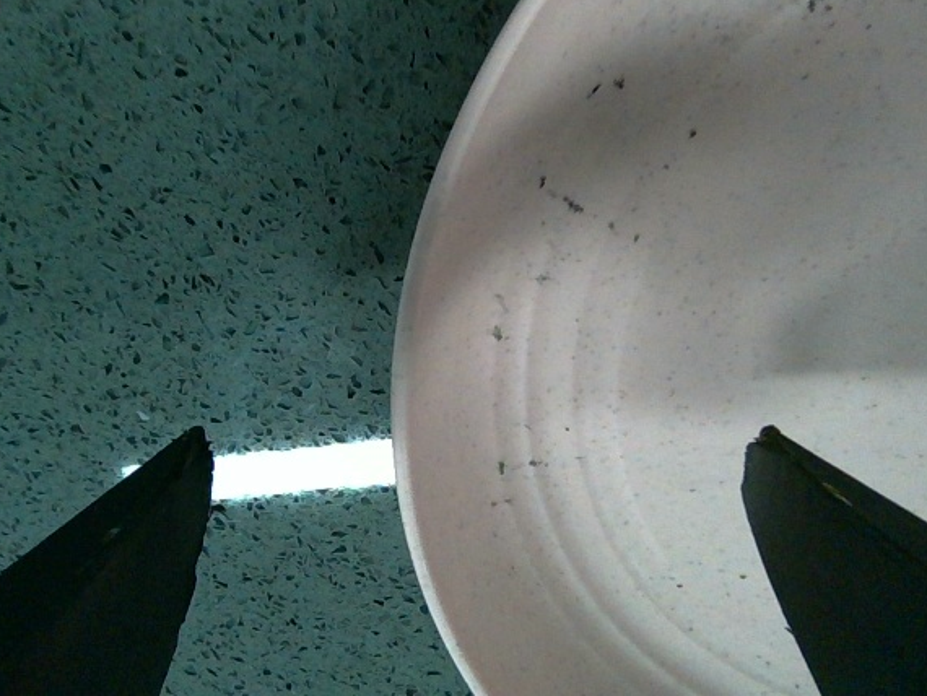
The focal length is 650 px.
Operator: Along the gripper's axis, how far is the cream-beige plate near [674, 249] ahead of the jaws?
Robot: Ignoring sideways offset, the cream-beige plate near [674, 249] is ahead of the fingertips along the tool axis by 2.9 cm.
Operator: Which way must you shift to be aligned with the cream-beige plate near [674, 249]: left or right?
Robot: With the gripper as reference, the cream-beige plate near [674, 249] sits to the right.
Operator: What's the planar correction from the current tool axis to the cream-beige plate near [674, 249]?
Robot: The in-plane displacement from the gripper axis to the cream-beige plate near [674, 249] amounts to 3.7 cm to the right and 2.2 cm up.
